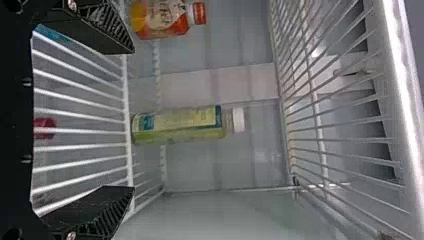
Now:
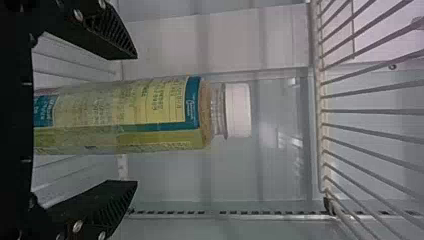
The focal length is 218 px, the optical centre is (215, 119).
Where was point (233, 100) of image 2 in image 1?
[236, 115]
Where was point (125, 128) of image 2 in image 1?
[189, 128]
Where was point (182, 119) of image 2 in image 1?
[214, 123]
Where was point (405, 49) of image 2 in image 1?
[331, 87]
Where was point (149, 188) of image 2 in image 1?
[179, 180]
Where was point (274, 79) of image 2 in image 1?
[258, 106]
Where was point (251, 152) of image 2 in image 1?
[246, 153]
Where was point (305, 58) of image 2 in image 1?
[275, 93]
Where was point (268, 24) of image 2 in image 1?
[252, 74]
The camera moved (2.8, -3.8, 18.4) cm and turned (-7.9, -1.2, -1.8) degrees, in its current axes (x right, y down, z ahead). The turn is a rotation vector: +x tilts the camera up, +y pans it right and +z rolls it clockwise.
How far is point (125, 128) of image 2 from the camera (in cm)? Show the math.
Same point in image 1: (189, 128)
Lens distortion: small
Without the rotation = (189, 128) rotated by (7.9, 1.2, 1.8) degrees = (194, 97)
Disparity in x = 194 - 125 = 69 px
Pixels from centre = 194 - 215 = -21 px
Depth = (focal length * move right - pixels from centre * move ahead) / disparity = (218 * 2.8 - (-21) * 18.4) / 69 = (610.4 - (-386.4)) / 69 = 996.8 / 69 = 14.4 cm
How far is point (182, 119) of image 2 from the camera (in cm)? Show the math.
Same point in image 1: (214, 123)
Lens distortion: small
Without the rotation = (214, 123) rotated by (7.9, 1.2, 1.8) degrees = (219, 93)
Disparity in x = 219 - 182 = 37 px
Pixels from centre = 219 - 215 = 4 px
Depth = (focal length * move right - pixels from centre * move ahead) / disparity = (218 * 2.8 - 4 * 18.4) / 37 = (610.4 - 73.6) / 37 = 536.8 / 37 = 14.5 cm
